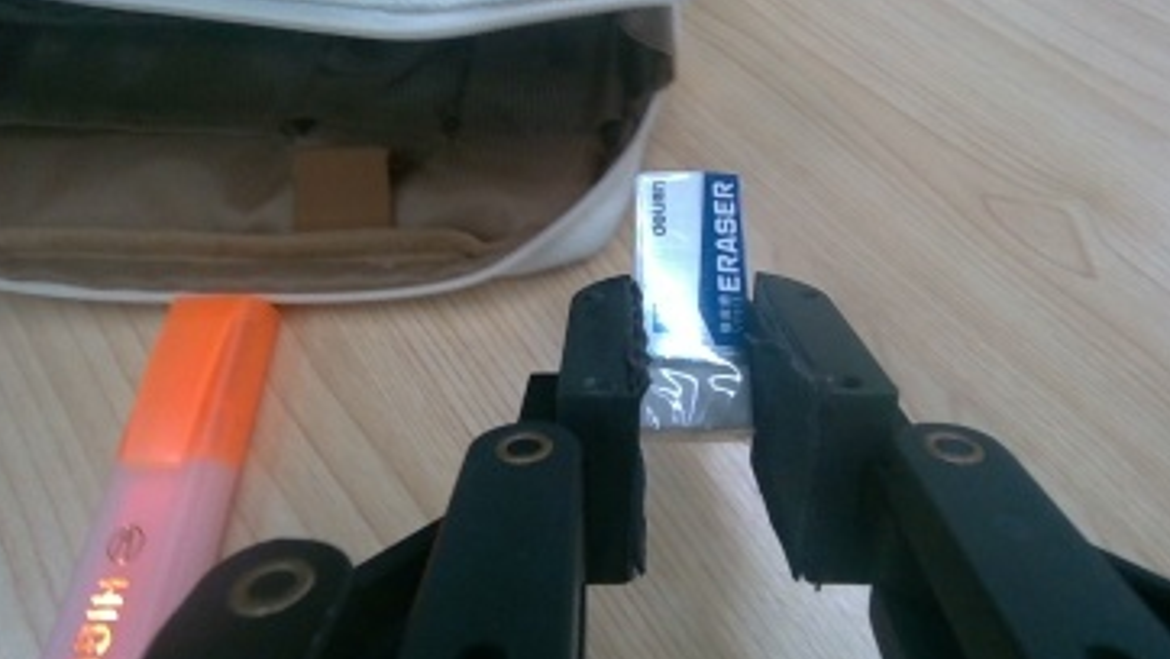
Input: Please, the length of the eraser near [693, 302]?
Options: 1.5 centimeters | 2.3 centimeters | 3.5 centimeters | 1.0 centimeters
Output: 3.5 centimeters
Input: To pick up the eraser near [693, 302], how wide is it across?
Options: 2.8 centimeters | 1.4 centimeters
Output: 1.4 centimeters
